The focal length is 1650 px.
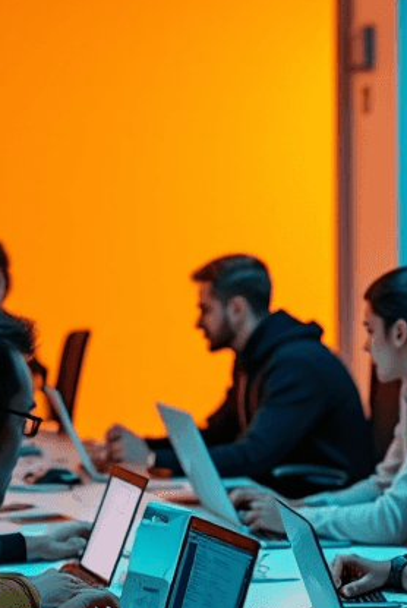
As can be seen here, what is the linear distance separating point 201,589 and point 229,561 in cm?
12

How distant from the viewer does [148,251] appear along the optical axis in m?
6.52

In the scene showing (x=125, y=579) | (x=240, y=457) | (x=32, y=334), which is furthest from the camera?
(x=240, y=457)

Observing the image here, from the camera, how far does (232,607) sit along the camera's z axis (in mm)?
2359

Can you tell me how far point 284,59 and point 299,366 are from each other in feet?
7.03

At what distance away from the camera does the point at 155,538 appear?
294cm

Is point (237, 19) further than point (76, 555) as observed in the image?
Yes

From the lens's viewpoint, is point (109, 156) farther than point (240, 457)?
Yes

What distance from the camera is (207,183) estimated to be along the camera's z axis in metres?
6.57

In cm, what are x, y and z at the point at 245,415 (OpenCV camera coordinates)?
(13, 35, 522)

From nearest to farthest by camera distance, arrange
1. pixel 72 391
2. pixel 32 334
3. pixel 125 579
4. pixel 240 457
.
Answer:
pixel 32 334 → pixel 125 579 → pixel 240 457 → pixel 72 391

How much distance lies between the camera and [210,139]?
21.6ft

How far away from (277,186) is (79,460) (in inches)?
77.5

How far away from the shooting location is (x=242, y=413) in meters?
5.26

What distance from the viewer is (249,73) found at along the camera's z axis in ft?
21.9

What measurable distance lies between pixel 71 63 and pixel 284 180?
38.9 inches

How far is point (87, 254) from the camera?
646 centimetres

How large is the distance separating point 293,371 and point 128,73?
2.01 m

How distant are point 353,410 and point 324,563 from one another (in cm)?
260

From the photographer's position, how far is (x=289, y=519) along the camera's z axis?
8.66 ft

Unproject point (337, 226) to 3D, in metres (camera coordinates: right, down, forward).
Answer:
(0.55, -0.32, 6.82)

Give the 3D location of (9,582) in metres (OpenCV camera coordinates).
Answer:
(-0.35, 0.50, 2.95)

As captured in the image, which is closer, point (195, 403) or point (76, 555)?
point (76, 555)
